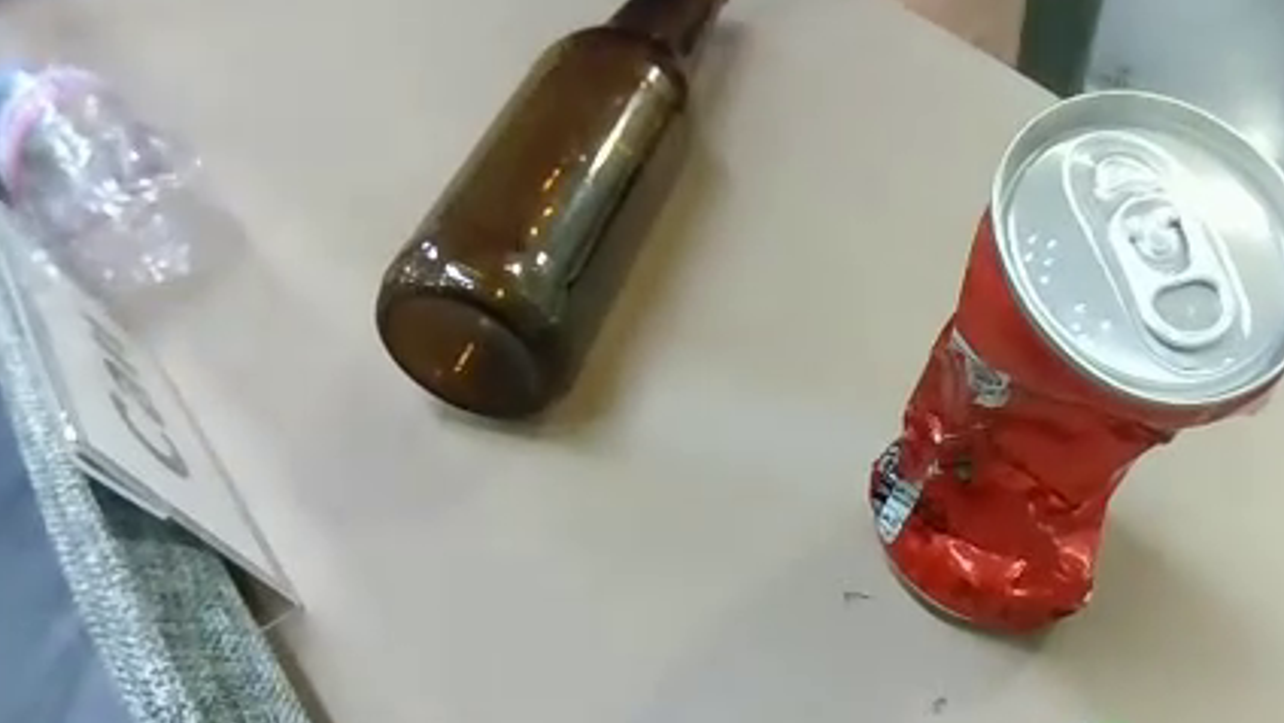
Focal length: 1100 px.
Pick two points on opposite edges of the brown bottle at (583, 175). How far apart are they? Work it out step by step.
Real size: about 4.9 cm
Edge pixels: (492, 128), (651, 210)
Size in pixels = sqrt((651 - 492)^2 + (210 - 128)^2) = 179 px
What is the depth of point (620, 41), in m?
0.306
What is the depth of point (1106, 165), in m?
0.152
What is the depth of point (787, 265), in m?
0.313
